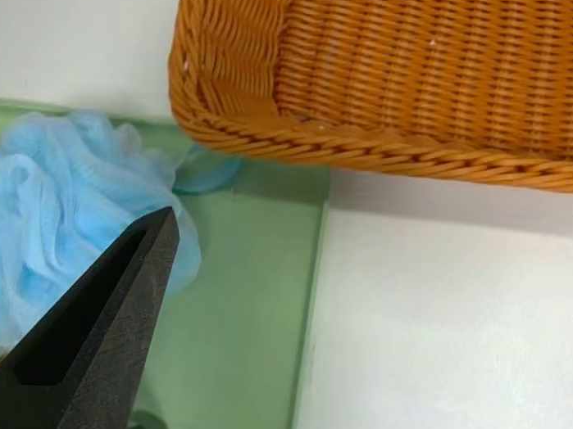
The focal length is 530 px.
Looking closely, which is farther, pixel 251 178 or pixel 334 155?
pixel 251 178

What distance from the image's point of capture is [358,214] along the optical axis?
34.8cm

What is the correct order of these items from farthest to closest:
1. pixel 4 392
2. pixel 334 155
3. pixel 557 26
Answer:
pixel 557 26 > pixel 334 155 > pixel 4 392

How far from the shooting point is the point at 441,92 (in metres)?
0.345

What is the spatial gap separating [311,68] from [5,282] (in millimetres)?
222

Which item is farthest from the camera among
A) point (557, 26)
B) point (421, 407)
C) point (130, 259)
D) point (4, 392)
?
point (557, 26)

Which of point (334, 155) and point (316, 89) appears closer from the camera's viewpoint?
point (334, 155)

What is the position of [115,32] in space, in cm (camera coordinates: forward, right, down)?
(39.7, -12.0, -12.9)

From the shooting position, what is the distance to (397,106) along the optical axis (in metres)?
0.347

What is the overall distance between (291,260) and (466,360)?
0.419 ft

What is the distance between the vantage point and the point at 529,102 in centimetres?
33.5

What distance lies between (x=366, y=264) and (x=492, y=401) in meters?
0.116

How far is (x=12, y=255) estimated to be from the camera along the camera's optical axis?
0.257m

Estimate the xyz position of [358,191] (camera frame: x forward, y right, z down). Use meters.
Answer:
(0.352, 0.048, -0.015)

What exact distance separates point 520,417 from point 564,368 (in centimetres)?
4.1

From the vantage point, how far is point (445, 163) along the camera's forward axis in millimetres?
257

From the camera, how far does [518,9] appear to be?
1.142 feet

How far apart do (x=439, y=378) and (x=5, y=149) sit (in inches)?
10.73

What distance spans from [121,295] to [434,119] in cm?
28.9

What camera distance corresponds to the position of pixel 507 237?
1.089ft

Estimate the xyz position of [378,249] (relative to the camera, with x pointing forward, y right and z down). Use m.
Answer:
(0.342, 0.060, 0.023)

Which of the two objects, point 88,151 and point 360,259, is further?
point 360,259

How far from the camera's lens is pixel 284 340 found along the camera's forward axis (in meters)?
0.338
